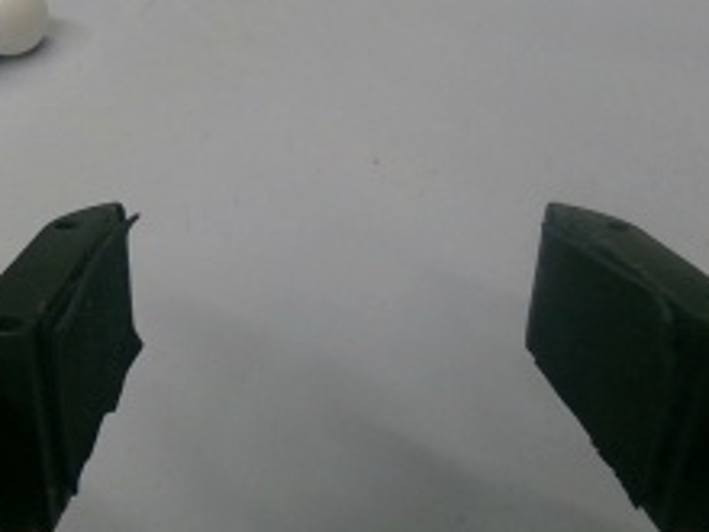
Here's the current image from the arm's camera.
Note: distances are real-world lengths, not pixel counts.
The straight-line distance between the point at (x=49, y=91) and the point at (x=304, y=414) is 0.130 meters.
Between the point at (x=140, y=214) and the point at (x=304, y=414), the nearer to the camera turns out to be the point at (x=304, y=414).
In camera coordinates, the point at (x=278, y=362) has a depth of 0.139 meters.
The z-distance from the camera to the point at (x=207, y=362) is 0.139 meters.
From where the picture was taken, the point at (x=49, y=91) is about 0.196 meters away.
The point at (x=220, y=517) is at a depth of 0.120 meters.
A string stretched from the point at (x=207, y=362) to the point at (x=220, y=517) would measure 0.031 meters.
